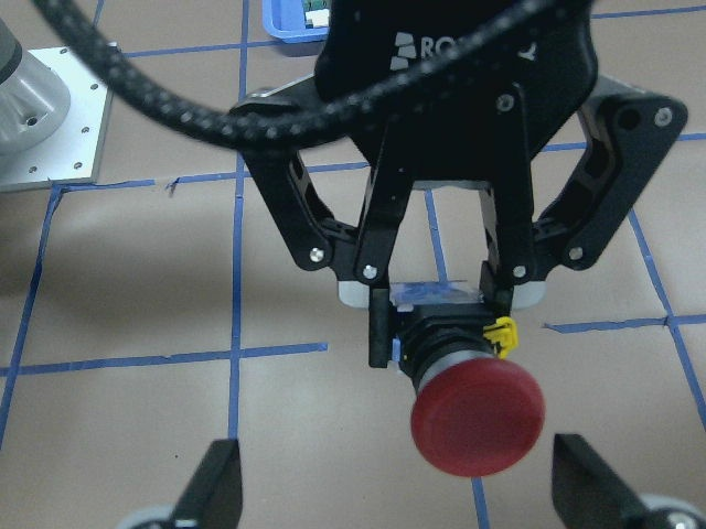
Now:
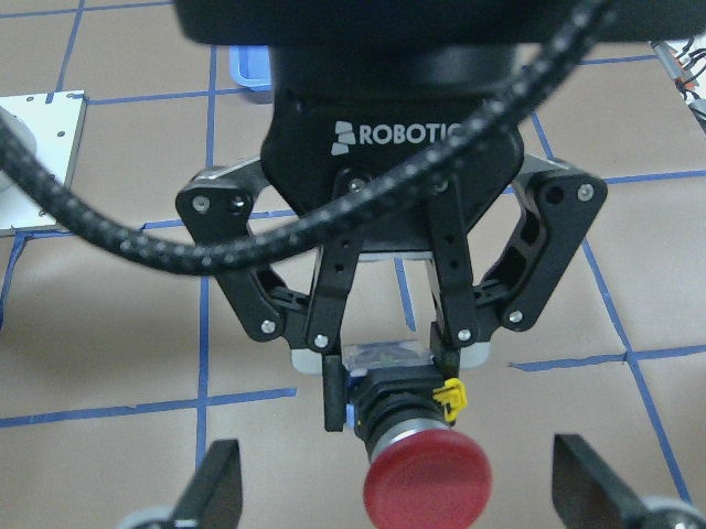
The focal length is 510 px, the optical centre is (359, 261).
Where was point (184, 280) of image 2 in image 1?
[217, 234]
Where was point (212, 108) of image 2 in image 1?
[244, 61]
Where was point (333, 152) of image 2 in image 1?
moved
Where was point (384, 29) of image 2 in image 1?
moved
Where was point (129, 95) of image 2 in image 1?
[160, 48]
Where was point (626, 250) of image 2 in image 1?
[670, 212]
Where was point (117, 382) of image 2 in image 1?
[152, 333]
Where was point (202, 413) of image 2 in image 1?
[235, 365]
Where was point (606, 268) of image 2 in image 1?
[648, 230]
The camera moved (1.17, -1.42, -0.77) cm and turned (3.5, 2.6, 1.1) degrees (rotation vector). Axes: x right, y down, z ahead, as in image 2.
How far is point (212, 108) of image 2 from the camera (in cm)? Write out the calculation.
In image 1: (244, 61)
Lens distortion: small
Corrected for the turn = (244, 61) rotated by (-3.5, -2.6, -1.1) degrees = (219, 97)
Disparity in y = 97 - 108 = -11 px
Pixels from centre = 97 - 261 = -164 px
Depth = (focal length * move down - pixels from centre * move ahead) / disparity = (510 * (-1.42) - (-164) * (-0.77)) / (-11) = (-724.2 - 126.28) / (-11) = -850.48 / (-11) = 77.3 cm
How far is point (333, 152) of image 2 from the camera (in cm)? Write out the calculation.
In image 1: it moved, so can't triangulate
Depth: about 15.1 cm
